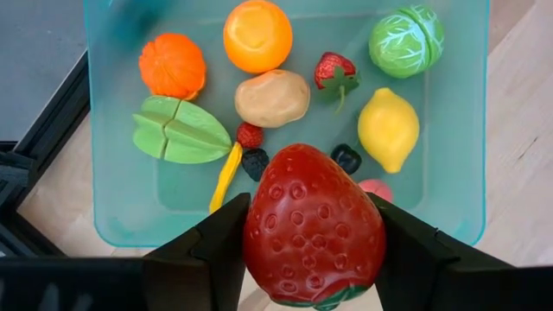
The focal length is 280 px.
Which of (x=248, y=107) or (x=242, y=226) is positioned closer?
(x=242, y=226)

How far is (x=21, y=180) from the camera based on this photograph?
0.769 ft

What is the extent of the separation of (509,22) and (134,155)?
1.088ft

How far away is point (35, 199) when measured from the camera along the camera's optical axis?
0.856 ft

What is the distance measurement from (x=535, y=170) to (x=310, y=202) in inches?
9.93

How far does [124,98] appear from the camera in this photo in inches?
9.05

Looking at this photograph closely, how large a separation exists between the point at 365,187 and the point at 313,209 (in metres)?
0.16

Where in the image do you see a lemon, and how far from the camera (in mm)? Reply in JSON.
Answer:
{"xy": [388, 129], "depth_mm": 199}

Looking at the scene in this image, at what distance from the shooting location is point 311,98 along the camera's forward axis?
0.772 ft

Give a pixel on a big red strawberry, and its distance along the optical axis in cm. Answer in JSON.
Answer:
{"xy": [313, 226], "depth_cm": 7.1}

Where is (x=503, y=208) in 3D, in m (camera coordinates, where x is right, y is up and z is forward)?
(0.185, -0.042, 0.228)

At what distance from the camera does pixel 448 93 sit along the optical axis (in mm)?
228

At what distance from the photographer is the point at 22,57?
0.26 metres

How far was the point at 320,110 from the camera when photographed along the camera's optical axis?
23.5 cm

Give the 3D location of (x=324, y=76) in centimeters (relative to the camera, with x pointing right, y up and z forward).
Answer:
(3.4, 6.2, 21.2)

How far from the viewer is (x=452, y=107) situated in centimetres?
22.8

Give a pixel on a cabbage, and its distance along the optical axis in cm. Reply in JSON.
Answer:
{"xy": [406, 40], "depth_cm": 19.1}

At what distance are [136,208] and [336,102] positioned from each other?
0.20 meters

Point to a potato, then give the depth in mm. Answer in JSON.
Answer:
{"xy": [272, 97], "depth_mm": 205}

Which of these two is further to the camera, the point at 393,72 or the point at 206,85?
the point at 206,85

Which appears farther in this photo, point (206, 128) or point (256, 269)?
point (206, 128)
